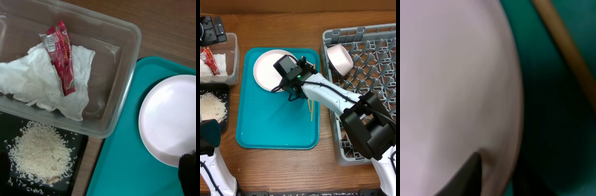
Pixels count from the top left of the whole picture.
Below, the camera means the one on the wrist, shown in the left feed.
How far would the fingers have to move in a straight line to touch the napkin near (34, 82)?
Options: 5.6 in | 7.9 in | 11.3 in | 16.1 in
11.3 in

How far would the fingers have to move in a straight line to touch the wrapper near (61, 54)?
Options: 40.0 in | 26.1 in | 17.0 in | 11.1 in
11.1 in

